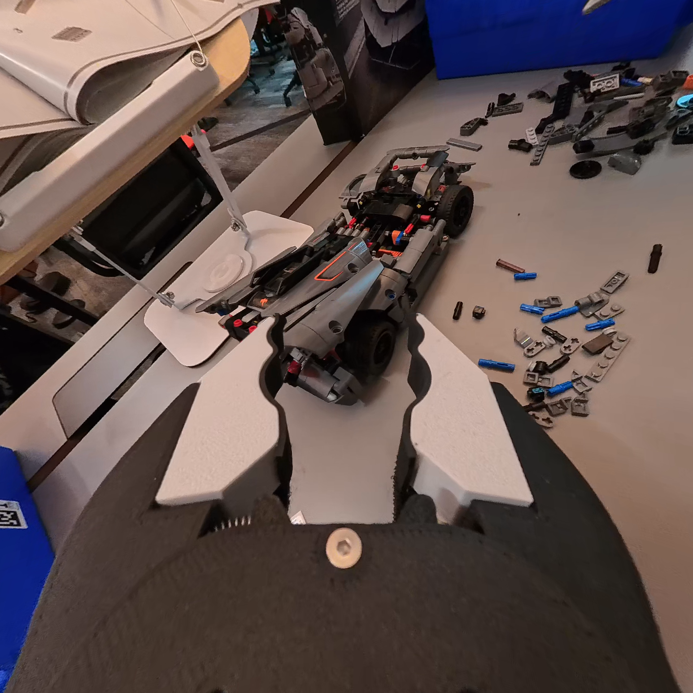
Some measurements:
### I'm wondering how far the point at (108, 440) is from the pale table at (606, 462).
about 16.9 inches

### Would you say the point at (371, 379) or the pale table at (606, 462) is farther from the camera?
the point at (371, 379)

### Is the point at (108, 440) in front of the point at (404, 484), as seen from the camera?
no

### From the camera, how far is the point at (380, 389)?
about 9.3 inches

